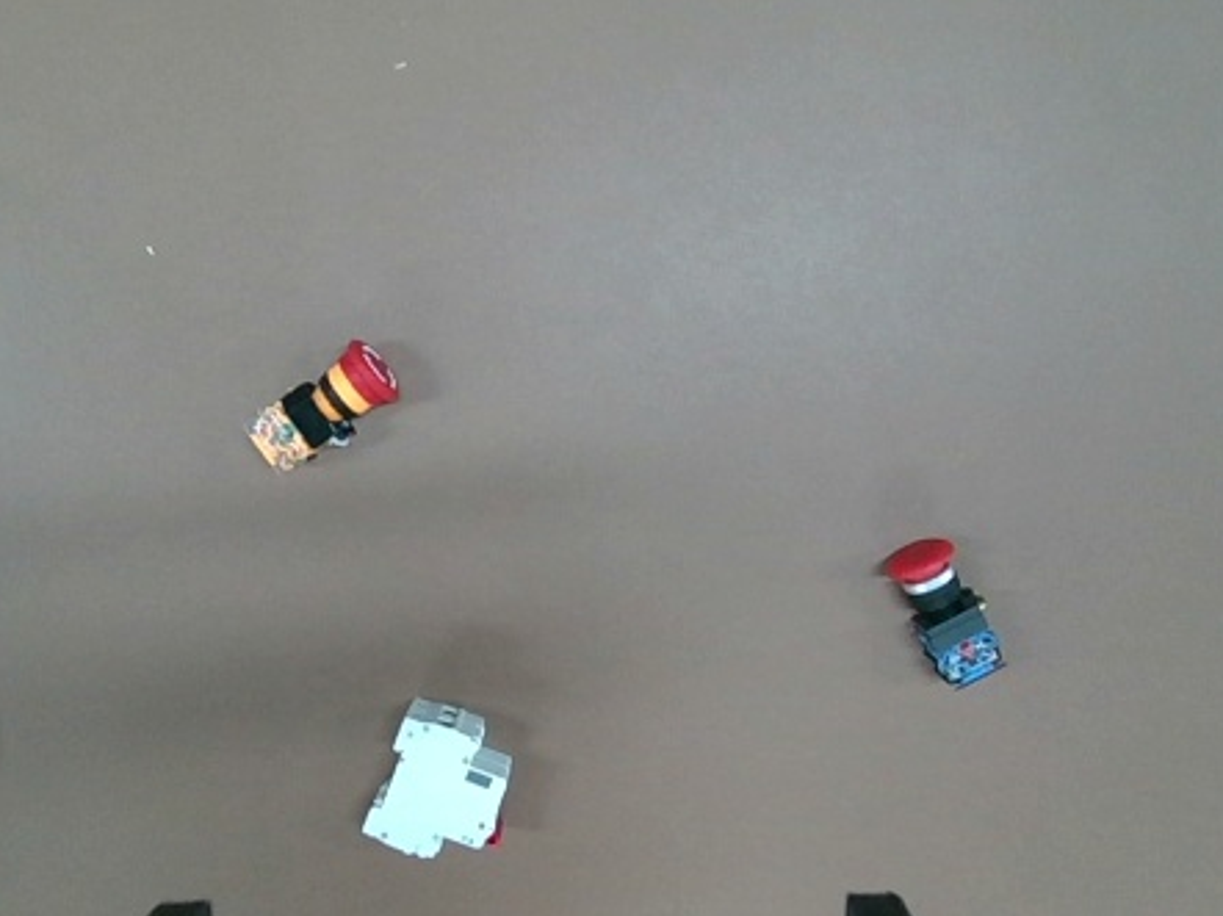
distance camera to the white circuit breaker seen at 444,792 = 58.7 centimetres
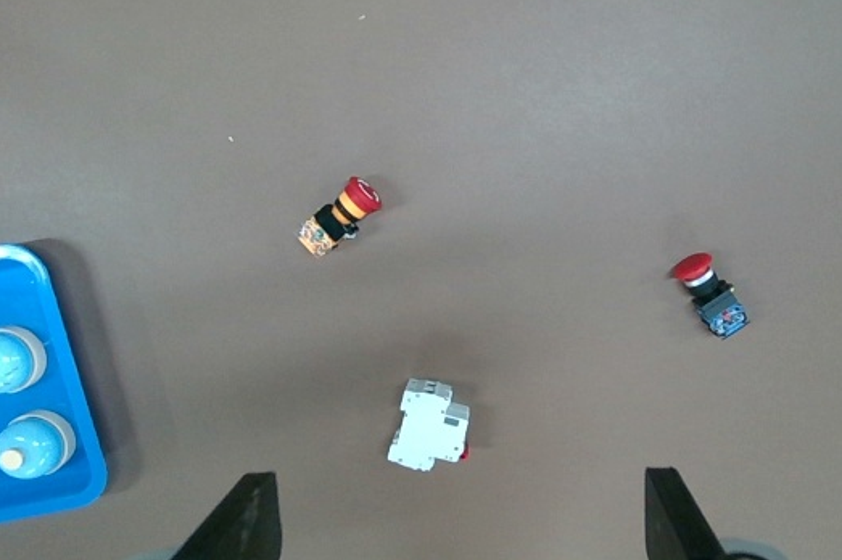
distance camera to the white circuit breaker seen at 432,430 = 58.6 centimetres
